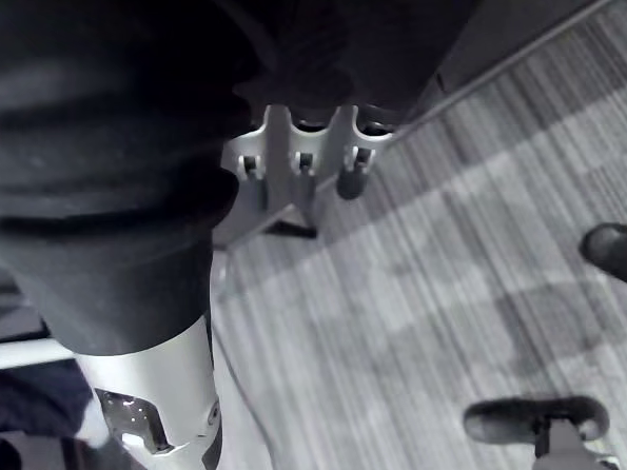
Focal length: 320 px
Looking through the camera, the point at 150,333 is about 6 centimetres away.
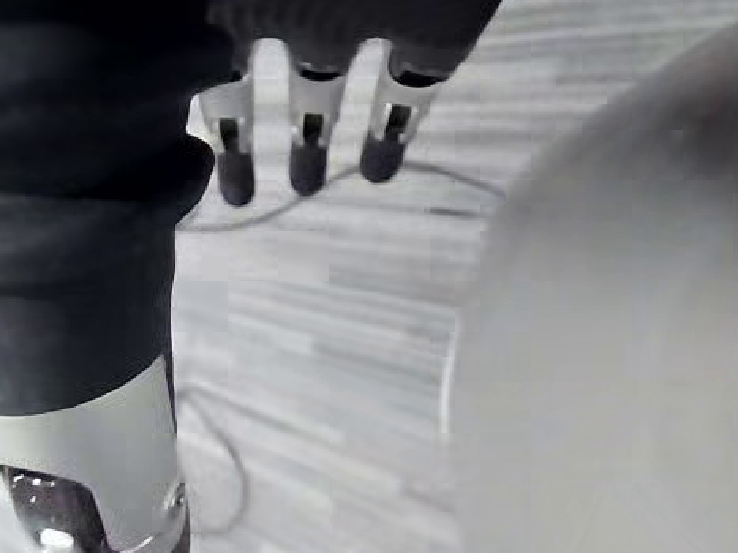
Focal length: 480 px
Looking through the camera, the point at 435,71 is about 10 centimetres away.
